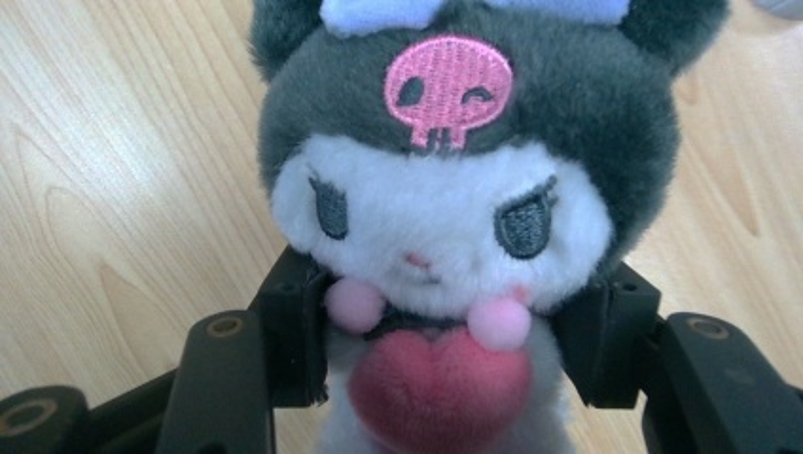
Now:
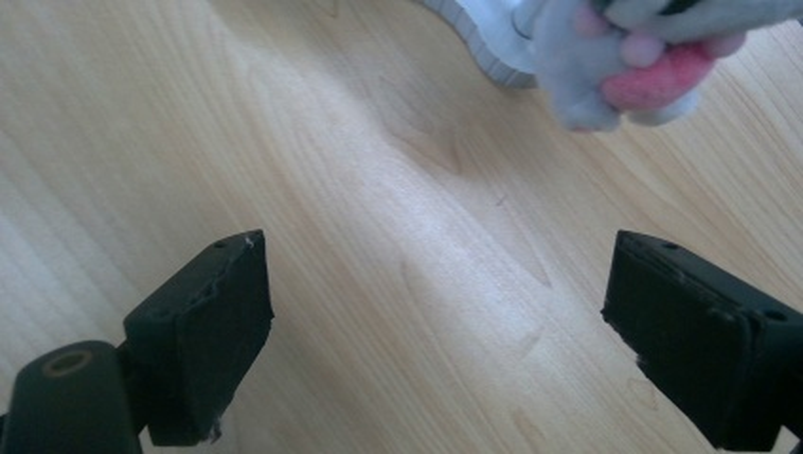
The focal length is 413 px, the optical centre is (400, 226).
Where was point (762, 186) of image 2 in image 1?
out of view
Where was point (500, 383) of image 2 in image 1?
hidden
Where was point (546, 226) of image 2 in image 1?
[771, 174]
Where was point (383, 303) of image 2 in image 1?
hidden
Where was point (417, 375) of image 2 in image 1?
hidden
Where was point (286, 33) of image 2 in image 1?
out of view
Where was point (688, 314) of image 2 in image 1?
on the gripper
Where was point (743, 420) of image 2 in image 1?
on the gripper
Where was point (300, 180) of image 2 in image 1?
hidden
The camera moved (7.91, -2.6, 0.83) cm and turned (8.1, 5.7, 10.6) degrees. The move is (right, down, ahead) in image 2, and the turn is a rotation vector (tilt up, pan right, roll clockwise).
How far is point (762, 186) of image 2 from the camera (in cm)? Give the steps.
In image 1: out of view, so can't triangulate
Estimated depth ≈ 22.6 cm
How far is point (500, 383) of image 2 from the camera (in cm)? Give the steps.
In image 1: hidden, so can't triangulate
Estimated depth ≈ 20.0 cm
